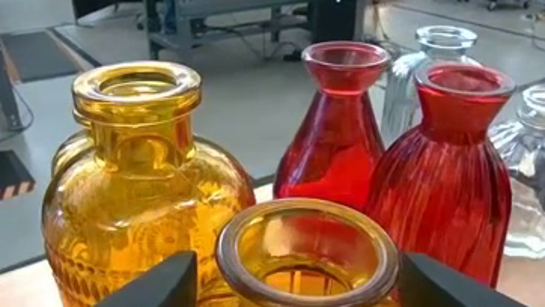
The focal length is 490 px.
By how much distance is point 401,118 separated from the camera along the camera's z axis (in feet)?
1.00

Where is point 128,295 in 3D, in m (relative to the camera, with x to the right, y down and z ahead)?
(-0.024, 0.024, 0.079)

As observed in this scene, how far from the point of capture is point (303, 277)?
115mm

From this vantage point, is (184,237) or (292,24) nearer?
(184,237)

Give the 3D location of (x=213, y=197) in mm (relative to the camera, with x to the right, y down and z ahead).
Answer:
(-17, 13, 138)

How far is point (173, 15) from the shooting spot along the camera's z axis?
3601 millimetres

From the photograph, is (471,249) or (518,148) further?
(518,148)

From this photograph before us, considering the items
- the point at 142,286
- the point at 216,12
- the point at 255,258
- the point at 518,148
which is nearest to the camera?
the point at 142,286

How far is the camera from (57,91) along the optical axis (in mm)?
3410

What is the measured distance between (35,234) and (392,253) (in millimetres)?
2123

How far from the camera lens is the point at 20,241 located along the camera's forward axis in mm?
1898

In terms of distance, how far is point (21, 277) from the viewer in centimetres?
24.1

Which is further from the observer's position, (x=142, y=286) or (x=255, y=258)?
(x=255, y=258)

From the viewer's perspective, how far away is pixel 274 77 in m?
3.73

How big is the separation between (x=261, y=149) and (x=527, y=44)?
9.641 ft

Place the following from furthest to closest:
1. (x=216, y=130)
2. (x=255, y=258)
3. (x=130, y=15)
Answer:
(x=130, y=15) → (x=216, y=130) → (x=255, y=258)

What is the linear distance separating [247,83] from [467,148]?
348.9 cm

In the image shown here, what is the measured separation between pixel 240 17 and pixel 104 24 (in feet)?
5.34

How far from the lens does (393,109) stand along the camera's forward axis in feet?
1.01

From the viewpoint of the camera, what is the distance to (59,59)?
400.6cm

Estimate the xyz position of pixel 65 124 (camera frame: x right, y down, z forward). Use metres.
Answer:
(-1.256, -0.177, 2.941)

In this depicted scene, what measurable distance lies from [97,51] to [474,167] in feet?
14.21

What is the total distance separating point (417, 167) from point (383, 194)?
0.068 ft
